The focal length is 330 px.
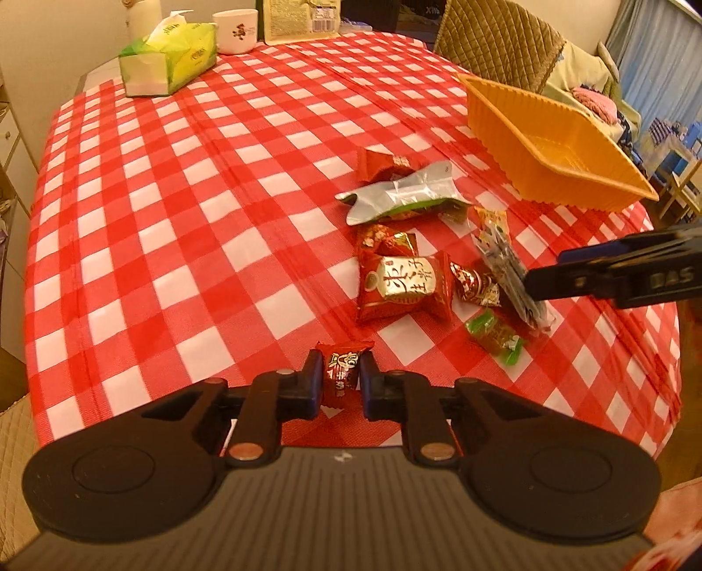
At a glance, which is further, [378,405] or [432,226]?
[432,226]

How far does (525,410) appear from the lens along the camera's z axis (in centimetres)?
7.2

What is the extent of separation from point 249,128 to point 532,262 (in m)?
0.315

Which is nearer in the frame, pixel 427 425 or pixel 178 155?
pixel 427 425

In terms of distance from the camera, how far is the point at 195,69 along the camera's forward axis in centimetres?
38.3

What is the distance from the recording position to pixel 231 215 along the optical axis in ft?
0.792

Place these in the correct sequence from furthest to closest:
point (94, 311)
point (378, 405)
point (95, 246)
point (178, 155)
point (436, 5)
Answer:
point (436, 5)
point (178, 155)
point (95, 246)
point (94, 311)
point (378, 405)

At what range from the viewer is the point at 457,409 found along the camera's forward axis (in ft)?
0.287

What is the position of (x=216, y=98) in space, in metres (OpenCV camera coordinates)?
(-0.166, -0.236, 0.362)

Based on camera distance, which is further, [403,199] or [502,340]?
[403,199]

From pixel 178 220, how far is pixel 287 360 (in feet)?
0.476

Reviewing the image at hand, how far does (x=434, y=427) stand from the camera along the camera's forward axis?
0.069 m

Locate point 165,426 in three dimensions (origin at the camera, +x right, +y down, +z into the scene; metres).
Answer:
(-0.041, 0.035, 0.063)

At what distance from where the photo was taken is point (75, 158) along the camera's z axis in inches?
10.87

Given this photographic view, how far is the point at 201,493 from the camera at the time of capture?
0.147 feet

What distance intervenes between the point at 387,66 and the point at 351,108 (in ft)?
0.745

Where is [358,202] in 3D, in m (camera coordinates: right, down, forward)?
(0.012, -0.056, 0.236)

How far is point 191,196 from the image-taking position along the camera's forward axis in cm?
25.2

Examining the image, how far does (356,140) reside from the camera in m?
0.325

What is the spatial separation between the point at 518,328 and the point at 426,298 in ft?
0.277

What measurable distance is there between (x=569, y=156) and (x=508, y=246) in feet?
1.185

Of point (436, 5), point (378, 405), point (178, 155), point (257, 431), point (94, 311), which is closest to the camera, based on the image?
point (257, 431)

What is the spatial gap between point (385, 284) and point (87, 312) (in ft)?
0.678
